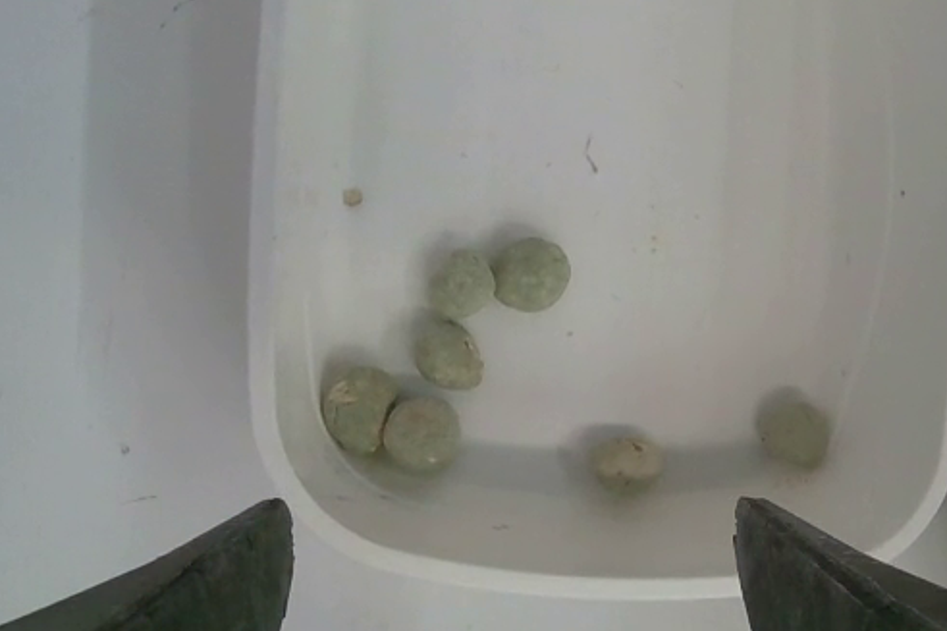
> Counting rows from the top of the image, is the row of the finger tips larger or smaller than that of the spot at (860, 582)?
Smaller.
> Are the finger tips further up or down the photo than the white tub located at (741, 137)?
Down.
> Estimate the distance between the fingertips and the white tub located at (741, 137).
28.9 cm.
